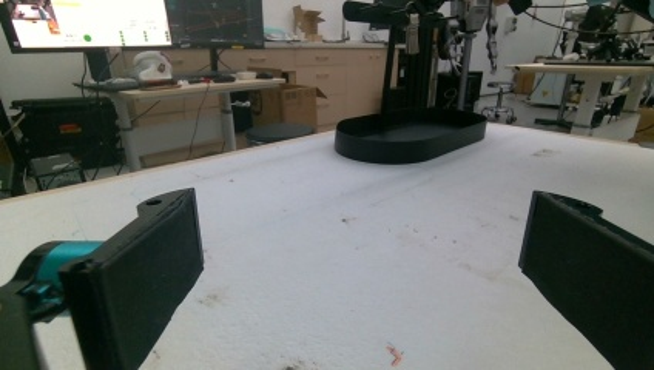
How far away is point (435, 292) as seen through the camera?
20.3 centimetres

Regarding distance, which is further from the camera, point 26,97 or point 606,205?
point 26,97

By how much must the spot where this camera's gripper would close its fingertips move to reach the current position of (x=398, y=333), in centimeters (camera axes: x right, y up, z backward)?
(2.8, -7.0, -6.0)

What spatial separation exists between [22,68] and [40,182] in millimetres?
1368

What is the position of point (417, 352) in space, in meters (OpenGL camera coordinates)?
(0.044, -0.082, -0.163)

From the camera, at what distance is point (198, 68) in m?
2.147

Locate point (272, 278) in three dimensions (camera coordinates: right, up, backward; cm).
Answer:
(-3.5, -6.0, -21.6)

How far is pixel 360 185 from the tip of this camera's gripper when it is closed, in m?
0.250

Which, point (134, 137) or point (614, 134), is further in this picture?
point (614, 134)

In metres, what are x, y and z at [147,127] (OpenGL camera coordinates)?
(-0.992, 0.319, -1.837)

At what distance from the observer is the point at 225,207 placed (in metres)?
0.314

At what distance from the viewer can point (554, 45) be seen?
153.34 inches

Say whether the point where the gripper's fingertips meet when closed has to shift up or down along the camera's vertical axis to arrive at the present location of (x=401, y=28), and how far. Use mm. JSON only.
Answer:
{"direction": "up", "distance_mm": 247}

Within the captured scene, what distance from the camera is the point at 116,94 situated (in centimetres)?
133.7

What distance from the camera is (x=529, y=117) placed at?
3.705 meters

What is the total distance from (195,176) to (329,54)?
2.881 meters

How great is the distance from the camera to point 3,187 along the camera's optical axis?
117.3 cm

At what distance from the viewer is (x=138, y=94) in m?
1.265

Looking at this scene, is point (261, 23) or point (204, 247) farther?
point (261, 23)

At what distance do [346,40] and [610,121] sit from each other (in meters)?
2.274

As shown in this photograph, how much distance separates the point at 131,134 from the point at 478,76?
3713 millimetres

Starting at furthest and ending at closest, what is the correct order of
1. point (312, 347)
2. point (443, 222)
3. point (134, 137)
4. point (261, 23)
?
1. point (261, 23)
2. point (134, 137)
3. point (443, 222)
4. point (312, 347)

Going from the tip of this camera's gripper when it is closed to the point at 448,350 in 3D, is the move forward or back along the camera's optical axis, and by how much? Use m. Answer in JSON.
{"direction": "forward", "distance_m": 0.050}

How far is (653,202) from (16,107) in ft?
9.506

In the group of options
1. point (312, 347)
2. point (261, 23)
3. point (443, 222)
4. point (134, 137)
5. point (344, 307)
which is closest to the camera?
point (312, 347)

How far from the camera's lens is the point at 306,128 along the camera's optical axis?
4.878 ft

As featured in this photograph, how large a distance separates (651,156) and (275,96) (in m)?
2.142
